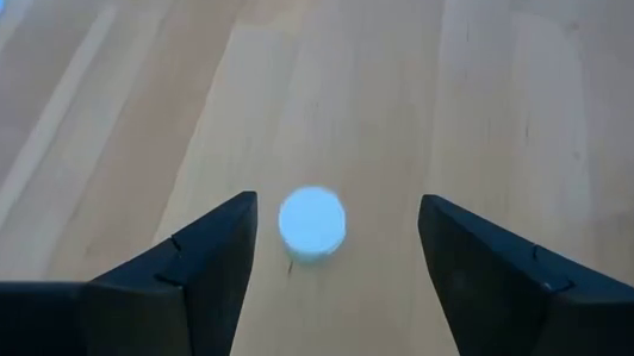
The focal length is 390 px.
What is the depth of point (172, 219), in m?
0.211
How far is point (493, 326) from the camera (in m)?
0.072
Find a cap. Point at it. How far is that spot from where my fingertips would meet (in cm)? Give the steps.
Where the fingertips would meet: at (340, 212), depth ≈ 11.0 cm
Cap: at (311, 223), depth ≈ 15.0 cm
Forward = object depth - fingertip depth = 15.0 - 11.0 = 4.0 cm
Right of the fingertips ≈ -0.8 cm
Down from the fingertips ≈ 1.1 cm
Total distance = √(forward² + right² + down²) = √(4.0² + (-0.8)² + 1.1²) = 4.2 cm
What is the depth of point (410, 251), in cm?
20.7
